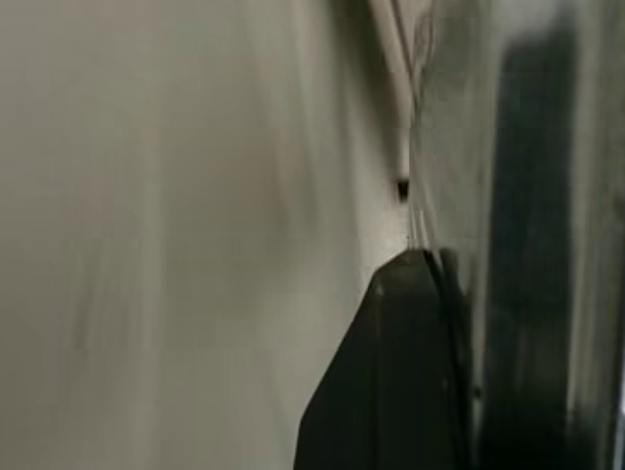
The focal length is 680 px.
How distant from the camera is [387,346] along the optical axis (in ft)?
0.228

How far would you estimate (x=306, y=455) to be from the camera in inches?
2.56

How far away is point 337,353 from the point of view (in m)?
0.072

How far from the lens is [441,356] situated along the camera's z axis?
6.7 centimetres

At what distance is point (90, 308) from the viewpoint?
4.28 inches
